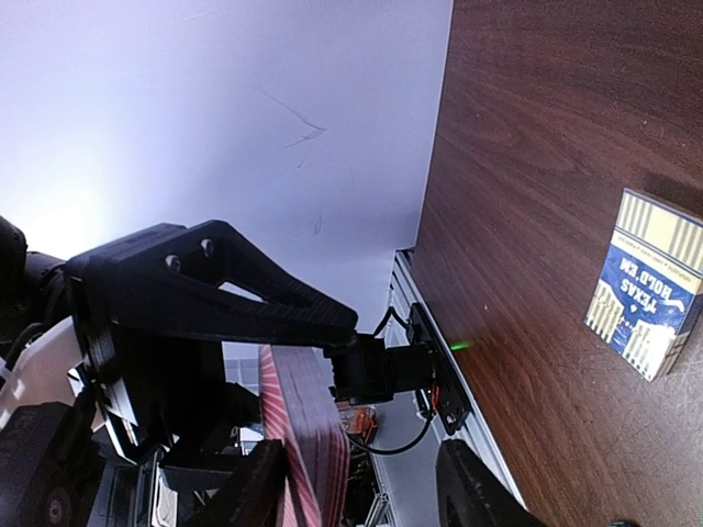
From the camera, pixel 435,179 is more distant than pixel 301,455 by forty centimetres.
In this image, the depth of pixel 620,299 is roughly eighteen centimetres.
As far as I can tell, pixel 420,383 is forty-seven centimetres from the camera.
Pixel 395,187 appears at a camera distance of fifty-seven centimetres.
The range from the camera to pixel 99,278 is ten centimetres.
Along the camera's viewing axis, pixel 249,462 is eight centimetres out.
